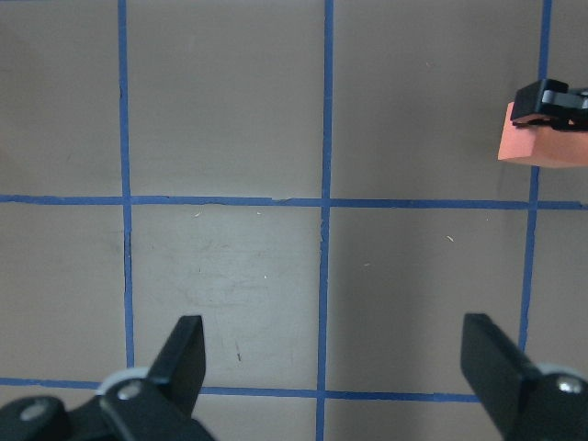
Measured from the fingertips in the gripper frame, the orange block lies 7.6 inches right, 2.2 inches up and 9.3 inches forward.
